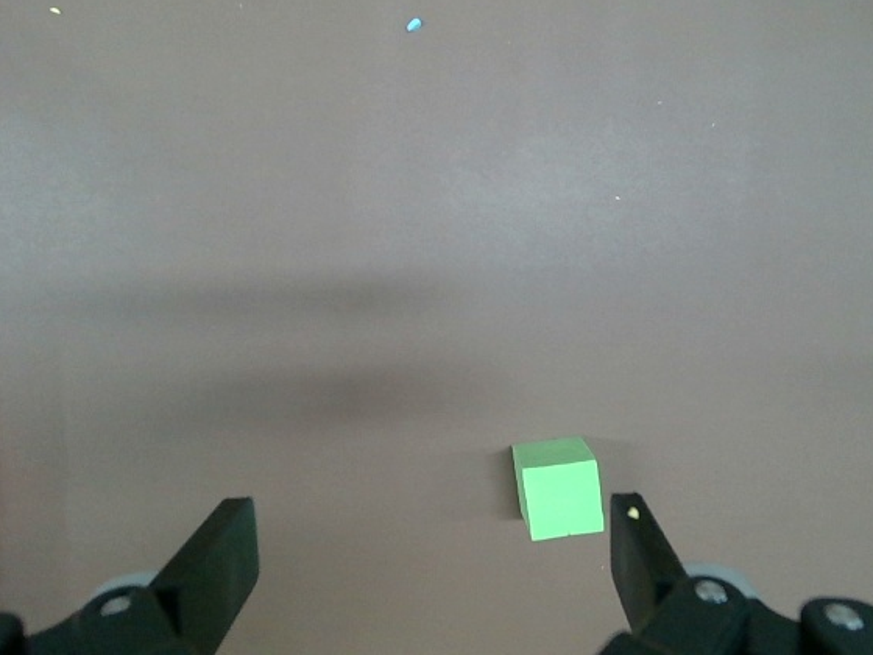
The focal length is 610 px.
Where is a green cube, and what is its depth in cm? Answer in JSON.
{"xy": [557, 487], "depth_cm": 47.2}
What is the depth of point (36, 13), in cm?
48.1
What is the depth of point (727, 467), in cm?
53.3
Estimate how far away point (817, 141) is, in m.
0.513
